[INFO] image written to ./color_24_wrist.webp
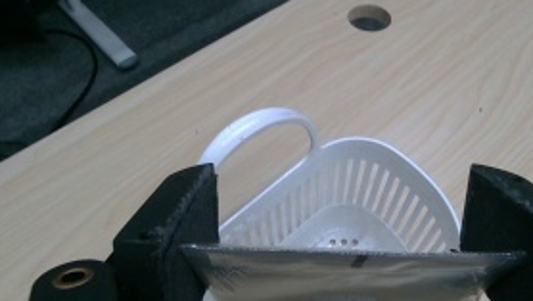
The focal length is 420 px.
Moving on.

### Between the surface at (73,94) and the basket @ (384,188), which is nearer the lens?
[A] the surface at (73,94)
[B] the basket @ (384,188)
[B]

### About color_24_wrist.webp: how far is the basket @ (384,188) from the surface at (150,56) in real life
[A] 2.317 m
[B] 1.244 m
[B]

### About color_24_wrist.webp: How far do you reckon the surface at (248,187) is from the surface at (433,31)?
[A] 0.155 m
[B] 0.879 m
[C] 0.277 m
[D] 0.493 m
[C]

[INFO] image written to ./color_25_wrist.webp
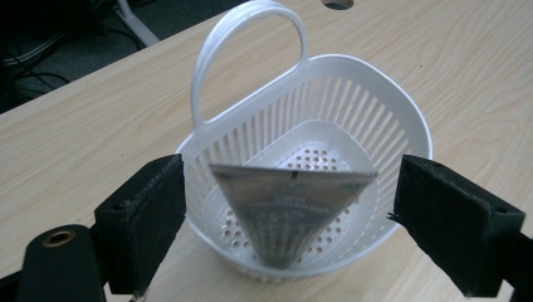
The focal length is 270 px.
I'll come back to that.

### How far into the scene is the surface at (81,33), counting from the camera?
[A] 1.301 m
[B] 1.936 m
[A]

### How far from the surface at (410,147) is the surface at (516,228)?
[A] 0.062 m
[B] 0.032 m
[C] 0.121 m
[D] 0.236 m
[C]

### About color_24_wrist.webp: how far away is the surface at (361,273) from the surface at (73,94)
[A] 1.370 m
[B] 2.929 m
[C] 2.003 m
[A]

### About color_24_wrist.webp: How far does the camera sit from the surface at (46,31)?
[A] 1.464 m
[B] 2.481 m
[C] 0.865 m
[A]

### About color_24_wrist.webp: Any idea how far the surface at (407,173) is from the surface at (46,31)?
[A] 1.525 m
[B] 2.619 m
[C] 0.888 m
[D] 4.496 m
[A]

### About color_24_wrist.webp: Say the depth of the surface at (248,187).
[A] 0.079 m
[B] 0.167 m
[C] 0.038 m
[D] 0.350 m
[D]

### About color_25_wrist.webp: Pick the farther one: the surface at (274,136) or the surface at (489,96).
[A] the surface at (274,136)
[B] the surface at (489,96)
[B]

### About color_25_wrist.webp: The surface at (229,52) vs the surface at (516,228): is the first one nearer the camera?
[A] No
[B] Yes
[A]

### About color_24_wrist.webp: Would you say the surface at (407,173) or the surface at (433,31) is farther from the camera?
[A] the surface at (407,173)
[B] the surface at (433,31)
[B]

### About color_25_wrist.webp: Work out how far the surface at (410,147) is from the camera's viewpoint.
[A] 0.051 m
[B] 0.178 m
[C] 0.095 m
[B]

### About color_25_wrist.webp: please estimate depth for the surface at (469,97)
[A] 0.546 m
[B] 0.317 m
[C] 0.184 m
[B]

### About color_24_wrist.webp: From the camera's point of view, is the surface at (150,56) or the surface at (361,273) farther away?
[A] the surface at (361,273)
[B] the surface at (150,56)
[B]

